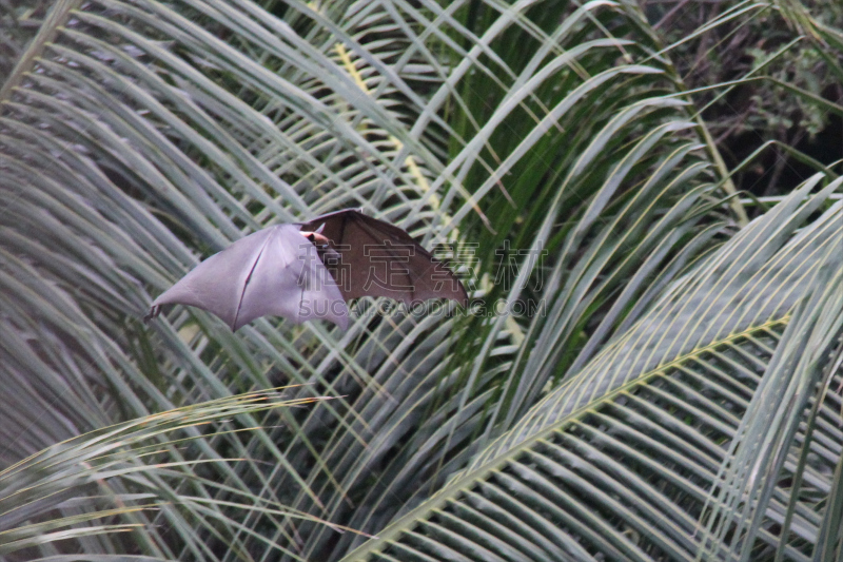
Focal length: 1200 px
Tell me the distance from the viewpoint to the flying bat.
Answer:
314 centimeters
